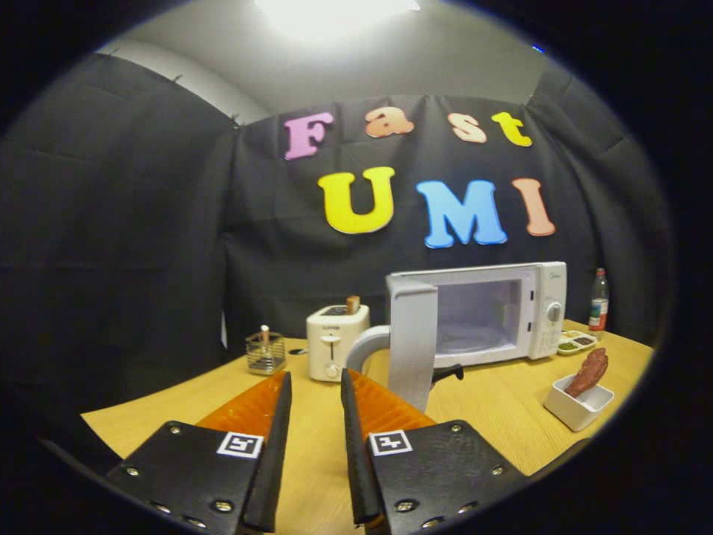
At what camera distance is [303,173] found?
0.981 m

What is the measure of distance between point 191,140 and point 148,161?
291 mm

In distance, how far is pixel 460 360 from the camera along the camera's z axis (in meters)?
0.449

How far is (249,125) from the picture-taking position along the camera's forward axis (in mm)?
1047

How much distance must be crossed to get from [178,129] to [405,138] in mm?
1023

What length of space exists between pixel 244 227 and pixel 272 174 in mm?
310

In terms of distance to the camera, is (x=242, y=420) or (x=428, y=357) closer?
(x=242, y=420)

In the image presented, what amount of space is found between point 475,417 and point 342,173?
102.1 cm

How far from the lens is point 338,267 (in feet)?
3.024

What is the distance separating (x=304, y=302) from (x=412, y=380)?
0.808m

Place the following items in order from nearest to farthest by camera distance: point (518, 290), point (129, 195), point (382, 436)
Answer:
point (382, 436) < point (518, 290) < point (129, 195)

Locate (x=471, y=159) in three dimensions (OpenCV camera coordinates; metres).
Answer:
(0.530, -0.548, 0.902)

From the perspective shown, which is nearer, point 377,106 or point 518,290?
point 518,290

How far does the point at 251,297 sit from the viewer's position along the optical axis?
0.946 m

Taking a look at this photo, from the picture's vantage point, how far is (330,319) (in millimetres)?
474

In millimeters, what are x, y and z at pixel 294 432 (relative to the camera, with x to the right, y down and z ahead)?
(-82, 285, 278)

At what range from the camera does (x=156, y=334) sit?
59.3cm

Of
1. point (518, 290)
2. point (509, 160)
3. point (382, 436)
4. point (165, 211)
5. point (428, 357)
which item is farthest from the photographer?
point (509, 160)

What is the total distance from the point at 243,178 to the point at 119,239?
66.7 cm

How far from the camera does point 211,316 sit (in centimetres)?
83.7

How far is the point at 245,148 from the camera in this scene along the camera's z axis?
3.353 feet

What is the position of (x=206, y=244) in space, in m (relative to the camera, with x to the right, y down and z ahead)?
(-0.607, -0.117, 0.854)

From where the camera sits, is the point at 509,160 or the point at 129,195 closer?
the point at 129,195
